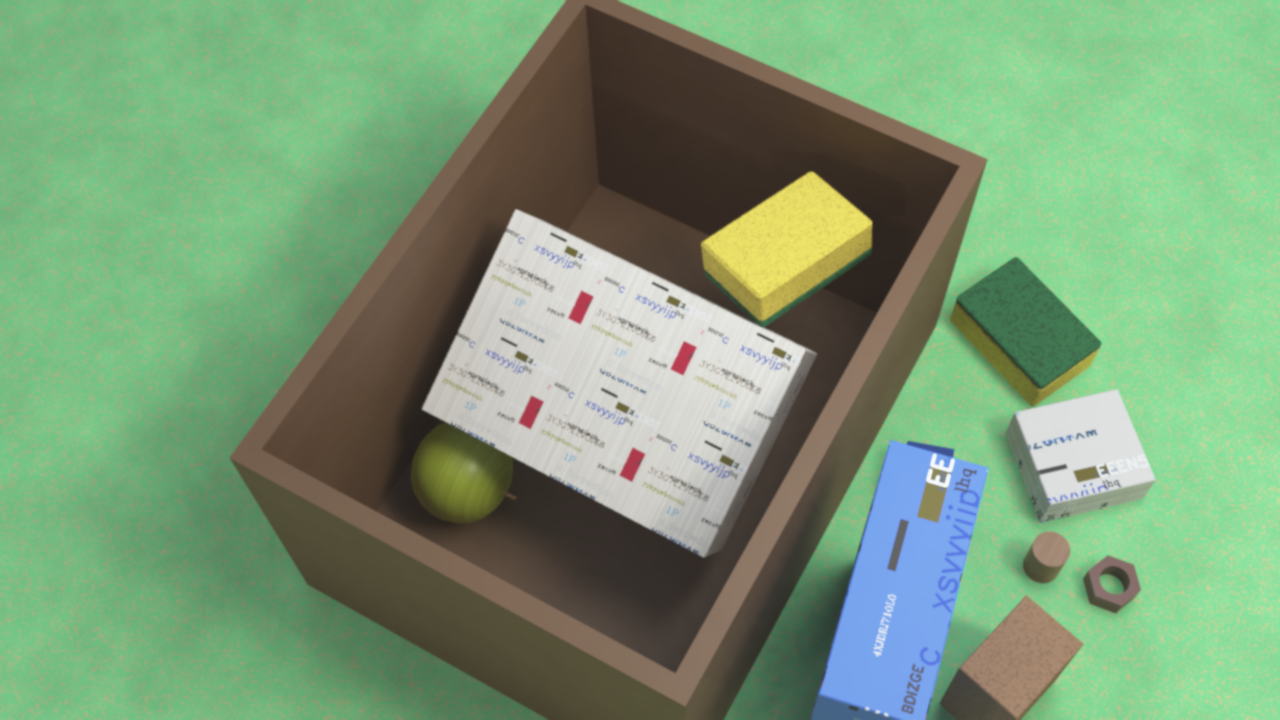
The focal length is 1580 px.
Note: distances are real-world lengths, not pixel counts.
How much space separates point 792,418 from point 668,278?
15.0cm

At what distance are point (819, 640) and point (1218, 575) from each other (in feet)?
0.929

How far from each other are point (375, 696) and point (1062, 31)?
773 mm

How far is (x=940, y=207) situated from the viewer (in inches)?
38.69

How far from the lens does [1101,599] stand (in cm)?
107.7

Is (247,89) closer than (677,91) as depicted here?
No

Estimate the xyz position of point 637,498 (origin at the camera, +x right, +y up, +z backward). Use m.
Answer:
(-0.002, -0.089, -1.012)

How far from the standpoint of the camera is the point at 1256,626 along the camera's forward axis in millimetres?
1082

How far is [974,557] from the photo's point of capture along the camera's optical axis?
1109mm

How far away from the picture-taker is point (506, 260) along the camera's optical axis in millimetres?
1039

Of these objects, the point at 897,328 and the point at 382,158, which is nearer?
the point at 897,328

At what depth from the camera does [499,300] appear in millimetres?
1039

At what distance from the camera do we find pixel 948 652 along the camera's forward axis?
1.078 metres

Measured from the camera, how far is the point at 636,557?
111.0cm

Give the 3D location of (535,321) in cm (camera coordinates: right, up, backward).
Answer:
(-6.8, 2.5, -103.2)

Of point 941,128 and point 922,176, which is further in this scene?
point 941,128

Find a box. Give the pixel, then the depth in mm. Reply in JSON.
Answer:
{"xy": [618, 383], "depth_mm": 1018}

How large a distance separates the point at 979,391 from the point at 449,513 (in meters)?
0.400
